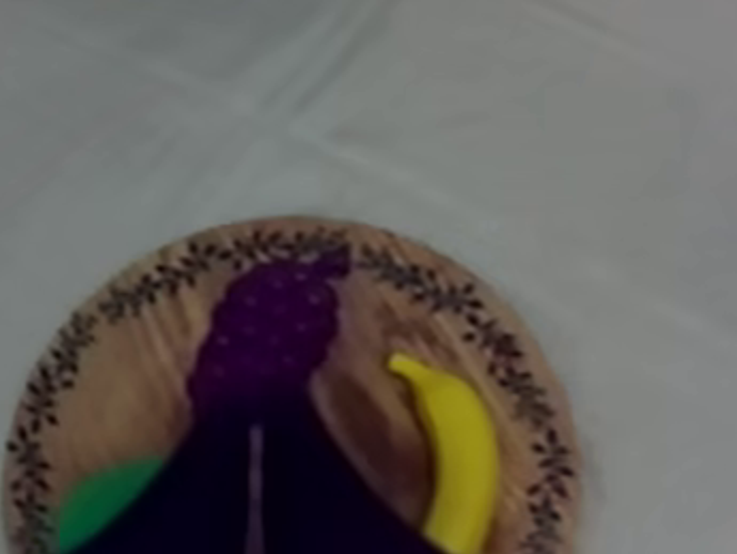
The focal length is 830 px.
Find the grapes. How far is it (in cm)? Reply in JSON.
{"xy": [270, 328], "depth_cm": 43.1}
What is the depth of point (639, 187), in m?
0.48
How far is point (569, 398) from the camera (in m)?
0.43
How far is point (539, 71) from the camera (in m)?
0.53
